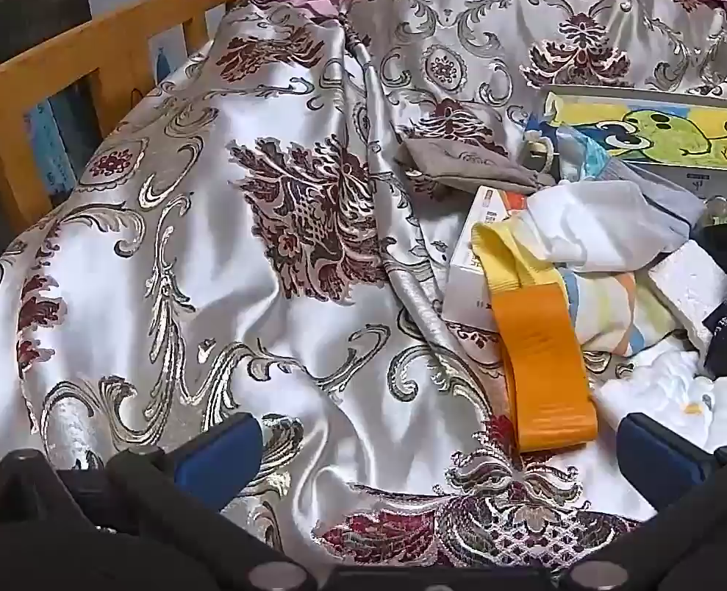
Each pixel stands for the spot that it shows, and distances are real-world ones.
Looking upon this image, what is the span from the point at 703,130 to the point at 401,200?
455mm

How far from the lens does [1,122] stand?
0.419 meters

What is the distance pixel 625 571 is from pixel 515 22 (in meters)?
0.803

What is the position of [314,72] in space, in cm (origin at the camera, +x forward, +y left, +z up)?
(57.1, 5.9, 24.3)

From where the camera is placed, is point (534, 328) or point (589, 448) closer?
point (589, 448)

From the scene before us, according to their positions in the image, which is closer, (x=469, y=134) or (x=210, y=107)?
(x=210, y=107)

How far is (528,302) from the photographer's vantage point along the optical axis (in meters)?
0.301

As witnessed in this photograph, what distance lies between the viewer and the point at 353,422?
305 mm

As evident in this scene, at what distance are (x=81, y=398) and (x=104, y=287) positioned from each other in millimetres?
108

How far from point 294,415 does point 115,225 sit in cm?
22.6

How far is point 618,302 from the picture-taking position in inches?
12.69

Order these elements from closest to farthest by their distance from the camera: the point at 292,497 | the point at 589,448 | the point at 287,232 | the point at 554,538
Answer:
the point at 554,538, the point at 292,497, the point at 589,448, the point at 287,232

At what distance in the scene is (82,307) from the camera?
319 millimetres

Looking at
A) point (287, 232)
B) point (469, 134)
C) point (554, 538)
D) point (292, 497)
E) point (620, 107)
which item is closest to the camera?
point (554, 538)

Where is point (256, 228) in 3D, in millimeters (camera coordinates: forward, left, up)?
(358, 71, 43)

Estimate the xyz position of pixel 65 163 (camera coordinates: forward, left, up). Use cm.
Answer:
(159.4, 100.0, 42.0)

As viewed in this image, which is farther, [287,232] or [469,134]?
[469,134]

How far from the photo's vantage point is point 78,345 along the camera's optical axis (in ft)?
0.964

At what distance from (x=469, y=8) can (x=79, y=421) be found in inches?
28.92

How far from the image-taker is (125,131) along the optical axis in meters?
0.485

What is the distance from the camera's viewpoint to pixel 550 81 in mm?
707

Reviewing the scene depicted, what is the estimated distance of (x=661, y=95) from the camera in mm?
633

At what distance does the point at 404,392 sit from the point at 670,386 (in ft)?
0.500
